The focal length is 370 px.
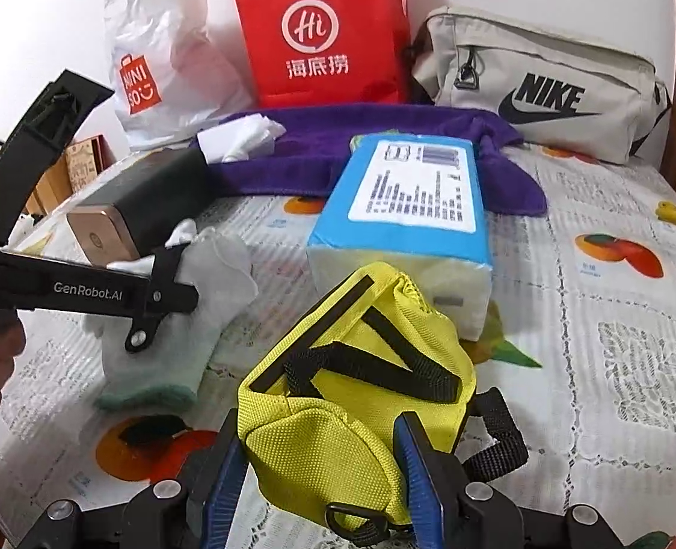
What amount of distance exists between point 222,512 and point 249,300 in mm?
165

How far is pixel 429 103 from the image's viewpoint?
1.687 ft

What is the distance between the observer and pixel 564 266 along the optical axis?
231 mm

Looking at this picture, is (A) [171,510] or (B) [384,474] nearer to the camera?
(A) [171,510]

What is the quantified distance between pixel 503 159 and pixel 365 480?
28.6 centimetres

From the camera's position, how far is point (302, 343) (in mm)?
123

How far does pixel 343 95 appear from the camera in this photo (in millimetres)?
499

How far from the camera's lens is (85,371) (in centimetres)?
19.7

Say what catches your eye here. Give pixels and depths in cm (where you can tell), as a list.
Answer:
- table (647, 337)
- yellow pouch (352, 397): 11.8 cm

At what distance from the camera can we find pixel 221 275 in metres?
0.229

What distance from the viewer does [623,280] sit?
214mm

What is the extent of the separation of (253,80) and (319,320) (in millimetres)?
572

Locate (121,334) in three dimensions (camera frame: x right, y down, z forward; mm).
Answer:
(-129, 32, 192)

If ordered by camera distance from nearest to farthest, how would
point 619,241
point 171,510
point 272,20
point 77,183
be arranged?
point 171,510, point 619,241, point 272,20, point 77,183

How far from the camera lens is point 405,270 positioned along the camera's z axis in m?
0.170

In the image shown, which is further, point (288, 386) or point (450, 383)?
point (450, 383)

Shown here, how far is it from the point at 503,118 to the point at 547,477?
43.4cm

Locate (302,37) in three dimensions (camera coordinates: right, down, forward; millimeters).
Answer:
(-46, -347, 457)
